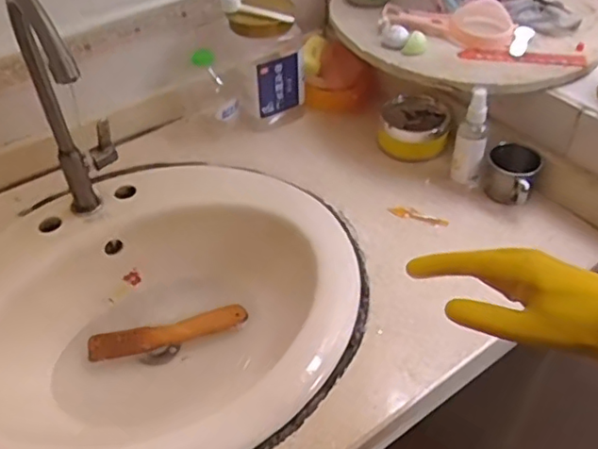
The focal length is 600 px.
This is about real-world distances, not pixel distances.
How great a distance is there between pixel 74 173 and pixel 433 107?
1.691ft

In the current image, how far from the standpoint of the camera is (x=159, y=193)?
2.694ft

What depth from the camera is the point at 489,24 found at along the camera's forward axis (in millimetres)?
834

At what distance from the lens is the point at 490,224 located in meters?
0.768

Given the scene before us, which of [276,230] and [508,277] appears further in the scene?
[276,230]

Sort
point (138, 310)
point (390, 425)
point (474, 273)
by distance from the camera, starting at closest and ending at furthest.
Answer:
point (474, 273) → point (390, 425) → point (138, 310)

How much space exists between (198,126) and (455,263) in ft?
1.897

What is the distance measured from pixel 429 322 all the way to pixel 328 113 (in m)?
0.421

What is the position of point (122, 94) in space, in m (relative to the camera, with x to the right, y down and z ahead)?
(-0.264, -0.194, 0.893)

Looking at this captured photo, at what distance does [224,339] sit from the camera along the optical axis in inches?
30.63

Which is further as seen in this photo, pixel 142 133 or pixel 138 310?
pixel 142 133

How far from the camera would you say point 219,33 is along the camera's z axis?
0.916 metres

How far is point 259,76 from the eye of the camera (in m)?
0.869

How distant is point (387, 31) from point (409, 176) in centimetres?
20.7

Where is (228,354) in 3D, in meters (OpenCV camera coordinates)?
(-0.090, 0.166, 0.763)

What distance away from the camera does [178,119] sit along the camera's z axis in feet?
3.028

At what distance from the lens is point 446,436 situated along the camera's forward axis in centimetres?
132.6

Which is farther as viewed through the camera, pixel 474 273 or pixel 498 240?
pixel 498 240

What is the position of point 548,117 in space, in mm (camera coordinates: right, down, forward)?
(326, -140, 782)

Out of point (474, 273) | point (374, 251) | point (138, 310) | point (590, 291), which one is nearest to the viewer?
point (590, 291)

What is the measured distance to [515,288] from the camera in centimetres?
42.3

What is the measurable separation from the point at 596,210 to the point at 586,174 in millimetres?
48

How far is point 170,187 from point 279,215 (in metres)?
0.164
